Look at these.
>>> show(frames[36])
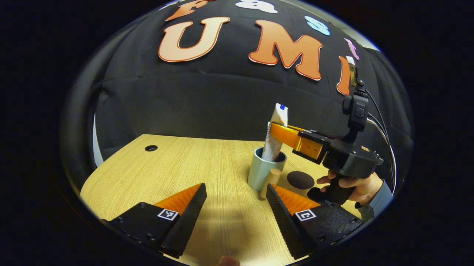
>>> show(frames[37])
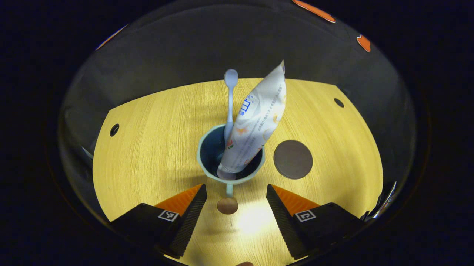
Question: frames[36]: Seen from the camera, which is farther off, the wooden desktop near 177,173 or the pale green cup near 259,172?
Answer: Farther: the wooden desktop

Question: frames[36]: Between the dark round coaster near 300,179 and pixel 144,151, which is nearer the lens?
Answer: The dark round coaster near 300,179 is closest.

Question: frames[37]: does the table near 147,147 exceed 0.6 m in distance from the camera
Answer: no

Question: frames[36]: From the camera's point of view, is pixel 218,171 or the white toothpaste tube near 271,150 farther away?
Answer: Looks like pixel 218,171.

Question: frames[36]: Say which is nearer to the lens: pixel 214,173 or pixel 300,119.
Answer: The nearer one is pixel 214,173.

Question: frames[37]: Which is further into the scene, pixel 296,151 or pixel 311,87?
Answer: I'd go with pixel 311,87.

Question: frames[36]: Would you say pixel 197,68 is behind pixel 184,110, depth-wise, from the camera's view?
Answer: no

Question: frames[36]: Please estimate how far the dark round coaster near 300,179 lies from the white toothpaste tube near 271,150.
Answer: 0.196 m

